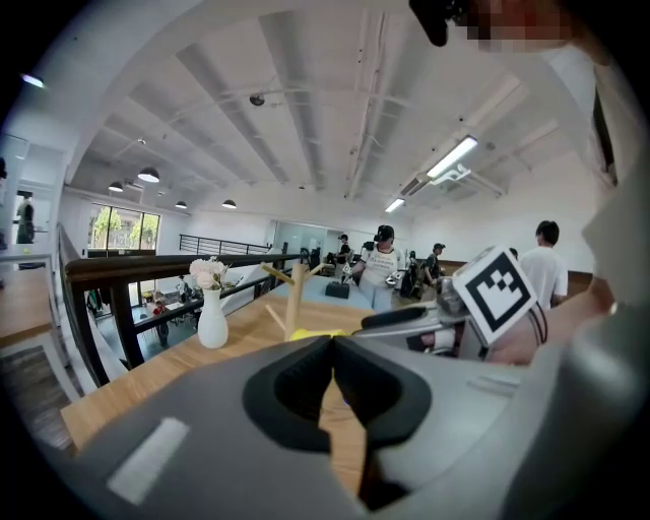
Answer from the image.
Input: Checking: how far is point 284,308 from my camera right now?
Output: 88.9 cm
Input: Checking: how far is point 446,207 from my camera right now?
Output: 371.6 cm
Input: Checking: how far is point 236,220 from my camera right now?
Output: 552.3 cm
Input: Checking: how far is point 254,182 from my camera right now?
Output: 547.2 cm
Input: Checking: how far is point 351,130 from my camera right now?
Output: 254.4 cm
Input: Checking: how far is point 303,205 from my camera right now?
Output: 565.2 cm
